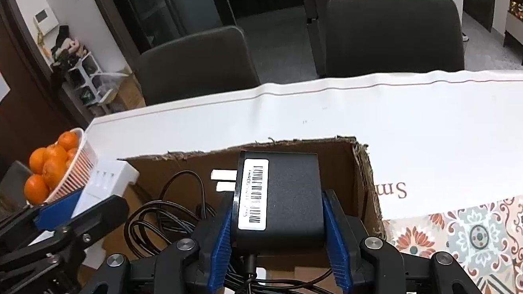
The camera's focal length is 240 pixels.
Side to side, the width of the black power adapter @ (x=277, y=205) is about 3.9 cm.
